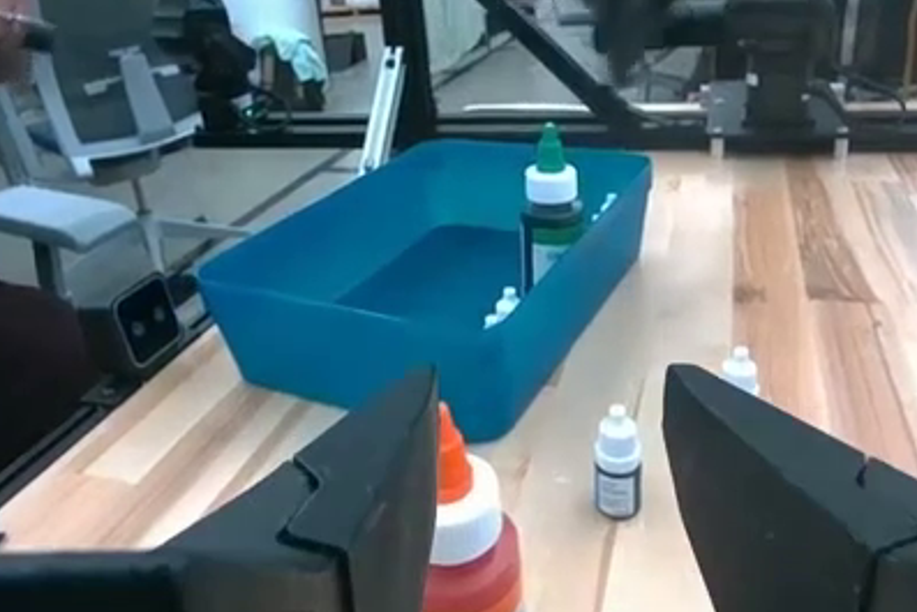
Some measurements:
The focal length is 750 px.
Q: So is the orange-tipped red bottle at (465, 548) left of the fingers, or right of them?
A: Left.
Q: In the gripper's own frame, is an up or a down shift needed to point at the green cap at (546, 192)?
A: Down.
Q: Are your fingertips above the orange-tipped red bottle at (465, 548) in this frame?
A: Yes.
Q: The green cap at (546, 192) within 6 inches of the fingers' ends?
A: No.
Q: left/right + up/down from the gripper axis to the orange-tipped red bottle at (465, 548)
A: 1.4 centimetres to the left, 7.9 centimetres down.
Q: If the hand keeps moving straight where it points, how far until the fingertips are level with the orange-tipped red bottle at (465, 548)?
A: About 5.7 centimetres.
